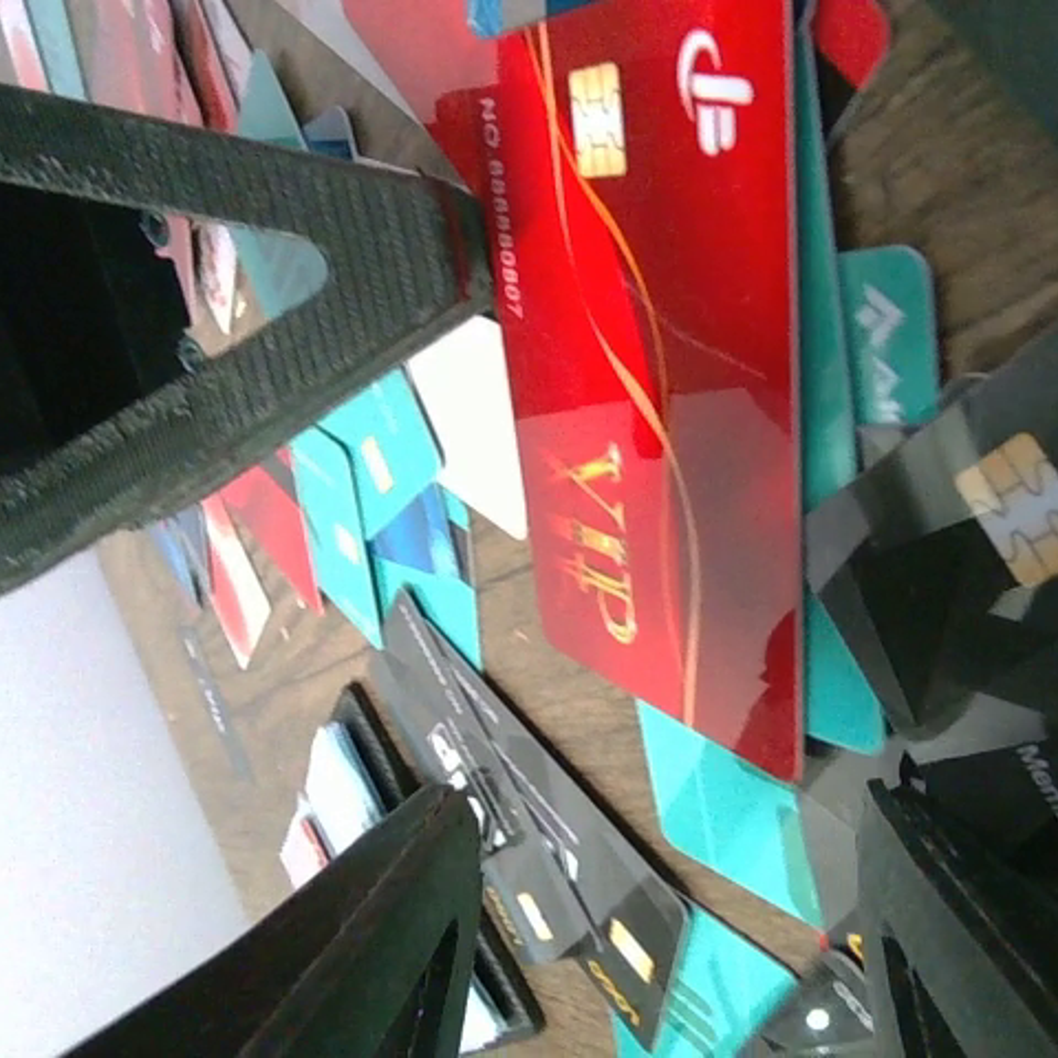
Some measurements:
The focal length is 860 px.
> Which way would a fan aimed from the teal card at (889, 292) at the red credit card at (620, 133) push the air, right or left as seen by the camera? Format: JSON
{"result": "left"}
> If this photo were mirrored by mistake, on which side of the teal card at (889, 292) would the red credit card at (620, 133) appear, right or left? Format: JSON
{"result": "right"}
